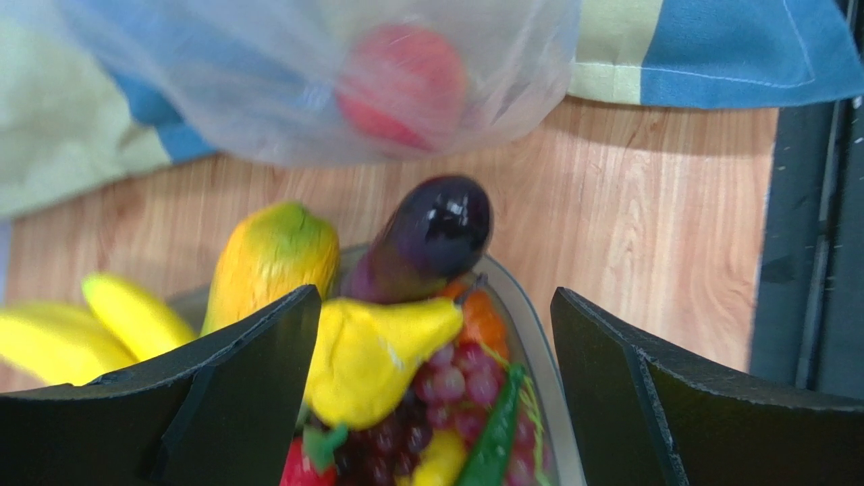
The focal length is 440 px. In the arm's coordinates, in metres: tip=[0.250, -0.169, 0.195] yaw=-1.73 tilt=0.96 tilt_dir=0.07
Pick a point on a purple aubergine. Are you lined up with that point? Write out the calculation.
Purple aubergine: pixel (430, 244)
Spot straight below the gripper: (497, 289)
Offset right in the image ~ -0.015 m
Offset up in the image ~ 0.022 m
Image right, in the arm's axes = (cos(yaw), sin(yaw)) = (cos(-1.73), sin(-1.73)) = (-0.159, -0.987)
Image up, in the arm's axes = (-sin(yaw), cos(yaw)) = (0.987, -0.159)
Move = offset right * image right + offset up * image up = -0.015 * (-0.159, -0.987) + 0.022 * (0.987, -0.159) = (0.024, 0.011) m
New position = tip + move = (0.250, -0.169) + (0.024, 0.011) = (0.274, -0.158) m
Distance to move = sqrt(0.024**2 + 0.011**2) = 0.026 m
Lined up (within 0.02 m)? 0.026 >= 0.02, so no
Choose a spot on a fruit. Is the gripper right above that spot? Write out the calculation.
Fruit: pixel (280, 254)
Spot straight below the gripper: (497, 289)
Offset right in the image ~ -0.101 m
Offset up in the image ~ 0.018 m
Image right, in the arm's axes = (cos(yaw), sin(yaw)) = (cos(-1.73), sin(-1.73)) = (-0.159, -0.987)
Image up, in the arm's axes = (-sin(yaw), cos(yaw)) = (0.987, -0.159)
Move = offset right * image right + offset up * image up = -0.101 * (-0.159, -0.987) + 0.018 * (0.987, -0.159) = (0.034, 0.097) m
New position = tip + move = (0.250, -0.169) + (0.034, 0.097) = (0.284, -0.072) m
Distance to move = sqrt(0.034**2 + 0.097**2) = 0.103 m
Lined up (within 0.02 m)? 0.103 >= 0.02, so no
